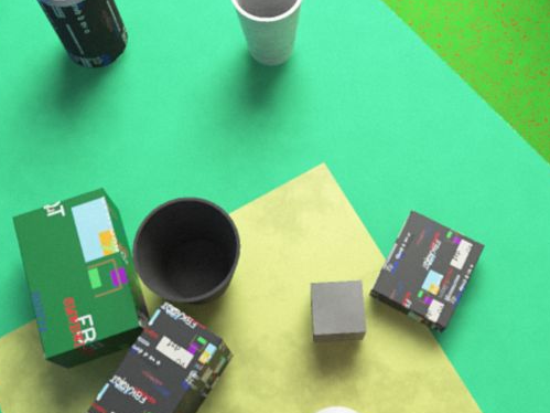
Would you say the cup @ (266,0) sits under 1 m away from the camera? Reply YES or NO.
YES
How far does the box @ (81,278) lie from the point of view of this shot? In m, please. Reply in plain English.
The distance between the lens and the box @ (81,278) is 0.654 m.
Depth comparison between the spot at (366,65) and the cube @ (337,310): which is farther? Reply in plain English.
Comparing the cube @ (337,310) and the spot at (366,65), the more distant object is the spot at (366,65).
